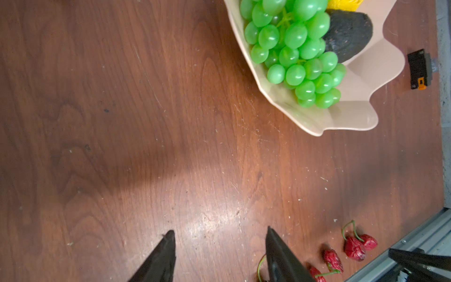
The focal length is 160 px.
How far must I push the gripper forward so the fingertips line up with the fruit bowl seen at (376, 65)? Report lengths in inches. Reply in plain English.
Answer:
The approach-axis offset between the TCP and the fruit bowl seen at (376, 65) is 6.6 inches.
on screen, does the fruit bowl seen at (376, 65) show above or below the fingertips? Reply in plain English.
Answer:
In the picture, the fruit bowl seen at (376, 65) is above the fingertips.
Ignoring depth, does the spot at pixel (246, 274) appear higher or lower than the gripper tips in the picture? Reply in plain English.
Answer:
The spot at pixel (246, 274) is lower in the picture.
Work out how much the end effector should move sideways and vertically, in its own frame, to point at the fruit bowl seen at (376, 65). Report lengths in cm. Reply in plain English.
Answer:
The alignment correction needed for the fruit bowl seen at (376, 65) in the tool frame is 20.8 centimeters right and 8.4 centimeters up.
